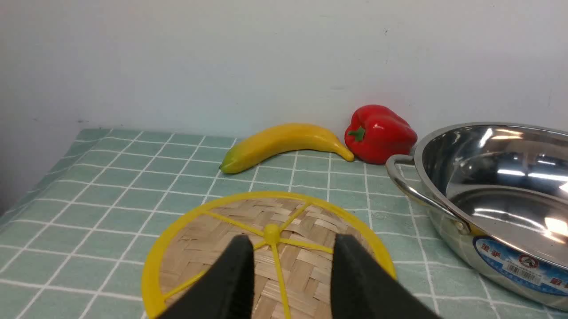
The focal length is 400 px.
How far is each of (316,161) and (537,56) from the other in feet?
1.009

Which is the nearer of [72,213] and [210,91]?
[72,213]

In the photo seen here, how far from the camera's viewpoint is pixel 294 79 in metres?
0.541

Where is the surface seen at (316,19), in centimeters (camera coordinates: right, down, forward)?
(3.8, -17.9, 49.6)

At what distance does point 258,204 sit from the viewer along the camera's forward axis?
0.414 metres

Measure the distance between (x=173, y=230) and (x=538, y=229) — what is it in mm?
386

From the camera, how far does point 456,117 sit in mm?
559

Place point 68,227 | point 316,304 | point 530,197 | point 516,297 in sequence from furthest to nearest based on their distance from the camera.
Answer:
point 530,197 > point 68,227 > point 516,297 > point 316,304

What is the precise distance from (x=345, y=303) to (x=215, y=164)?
0.435 meters

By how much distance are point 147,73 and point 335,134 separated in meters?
0.274

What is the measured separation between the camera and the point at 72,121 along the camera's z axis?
1.945 ft

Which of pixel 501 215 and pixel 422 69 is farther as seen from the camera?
pixel 422 69

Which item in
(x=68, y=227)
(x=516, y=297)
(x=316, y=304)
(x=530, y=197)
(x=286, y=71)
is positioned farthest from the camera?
(x=286, y=71)

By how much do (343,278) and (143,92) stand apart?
1.721 ft

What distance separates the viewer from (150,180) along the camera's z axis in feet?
1.578

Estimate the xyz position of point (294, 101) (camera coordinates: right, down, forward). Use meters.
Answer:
(0.013, -0.089, 0.559)

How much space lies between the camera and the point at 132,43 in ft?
1.722

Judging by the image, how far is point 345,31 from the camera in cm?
50.2

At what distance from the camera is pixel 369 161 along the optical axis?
0.536m

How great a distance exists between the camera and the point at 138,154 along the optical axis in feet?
1.748

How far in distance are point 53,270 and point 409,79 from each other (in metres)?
0.458

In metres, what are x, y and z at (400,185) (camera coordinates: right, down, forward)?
(0.100, 0.019, 0.350)

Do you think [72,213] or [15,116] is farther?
[15,116]
